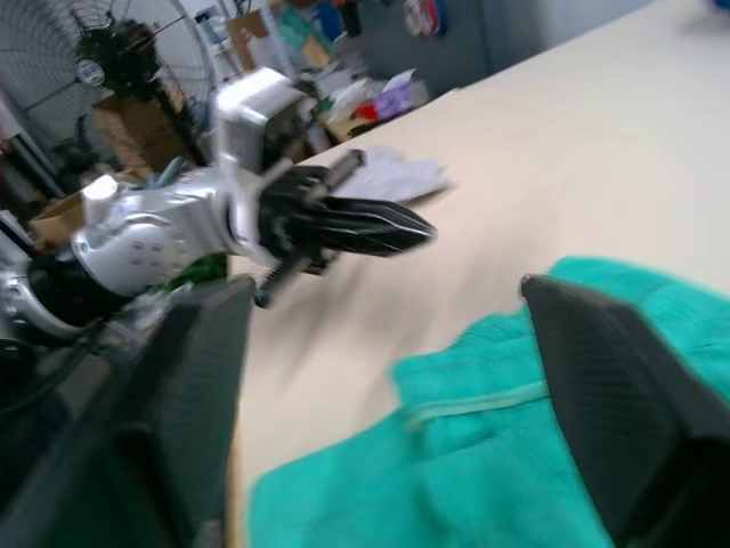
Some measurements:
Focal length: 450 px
**Compute the depth of point (16, 354) in camera coordinates.**
Around 0.29 meters

**In this photo, does point (400, 180) lie less than 0.7 meters from the point the shot was taken from? Answer yes or no.**
Yes

**Estimate the distance from the camera to point (607, 525).**
Around 0.07 meters

